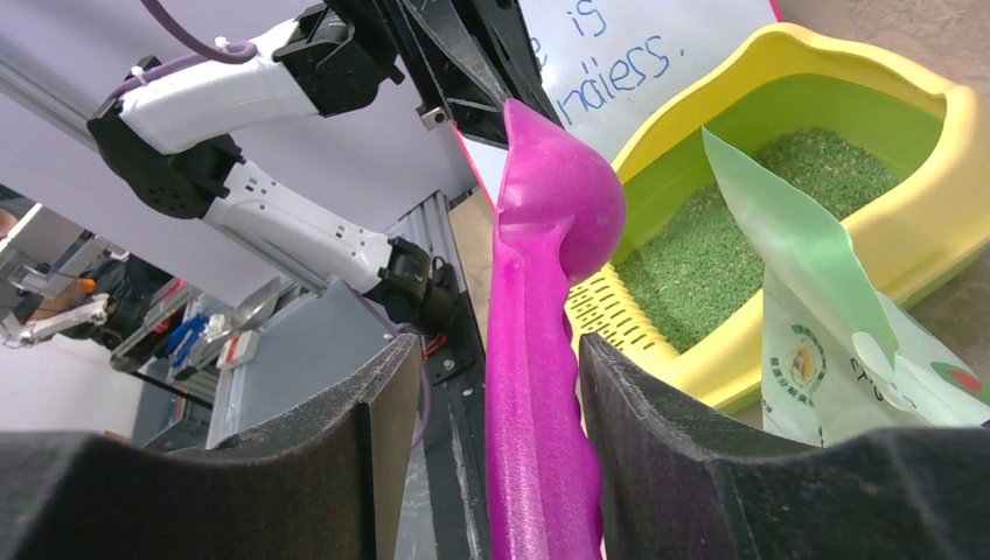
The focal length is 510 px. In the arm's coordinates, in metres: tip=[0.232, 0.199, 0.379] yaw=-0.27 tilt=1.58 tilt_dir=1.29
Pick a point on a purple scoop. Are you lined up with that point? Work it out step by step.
Purple scoop: pixel (562, 198)
Where the gripper would land if lowered straight down: (753, 554)
Gap right in the image ≈ 0.027 m, ignoring height (the point only appears left of the landing spot because of the viewpoint)
Gap up in the image ≈ 0.042 m
Image right, in the arm's axes = (cos(yaw), sin(yaw)) = (cos(-0.27), sin(-0.27)) = (0.964, -0.267)
Image up, in the arm's axes = (-sin(yaw), cos(yaw)) = (0.267, 0.964)
Move = gap right × image right + gap up × image up = 0.027 × (0.964, -0.267) + 0.042 × (0.267, 0.964) = (0.037, 0.033) m
Target = tip + move = (0.232, 0.199) + (0.037, 0.033) = (0.269, 0.232) m
Distance to move = √(0.037² + 0.033²) = 0.050 m
Lined up (within 0.02 m)? 0.050 ≥ 0.02, so no
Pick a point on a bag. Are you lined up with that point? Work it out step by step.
Bag: pixel (915, 387)
Where the gripper would land if lowered straight down: (753, 554)
Gap right in the image ≈ 0.108 m
Gap up in the image ≈ 0.009 m
Image right, in the arm's axes = (cos(yaw), sin(yaw)) = (cos(-0.27), sin(-0.27)) = (0.964, -0.267)
Image up, in the arm's axes = (-sin(yaw), cos(yaw)) = (0.267, 0.964)
Move = gap right × image right + gap up × image up = 0.108 × (0.964, -0.267) + 0.009 × (0.267, 0.964) = (0.107, -0.020) m
Target = tip + move = (0.232, 0.199) + (0.107, -0.020) = (0.339, 0.179) m
Distance to move = √(0.107² + (-0.020)²) = 0.109 m
Lined up (within 0.02 m)? 0.109 ≥ 0.02, so no
